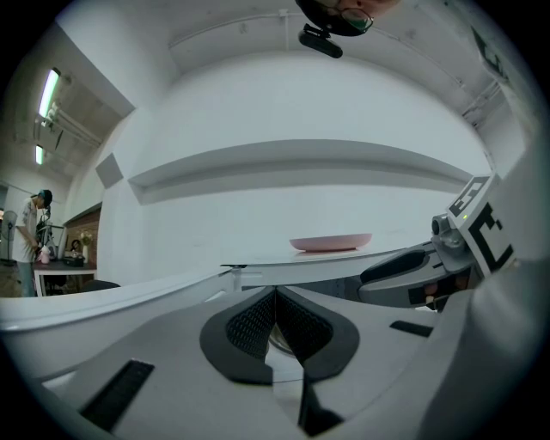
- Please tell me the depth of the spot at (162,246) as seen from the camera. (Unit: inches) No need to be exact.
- 26 inches.
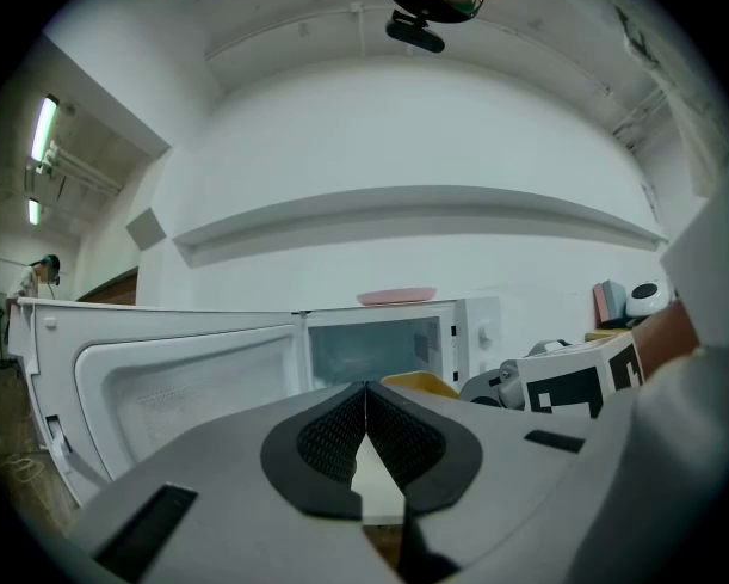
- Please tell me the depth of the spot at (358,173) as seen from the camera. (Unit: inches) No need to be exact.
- 26 inches.
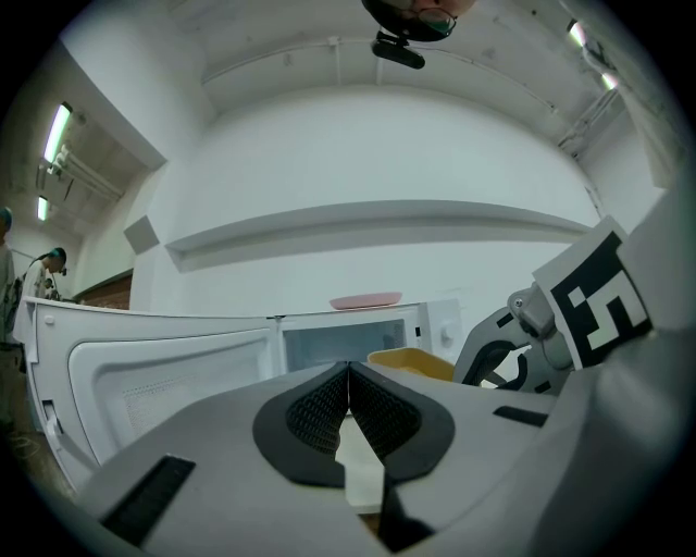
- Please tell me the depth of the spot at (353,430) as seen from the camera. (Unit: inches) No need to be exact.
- 11 inches.
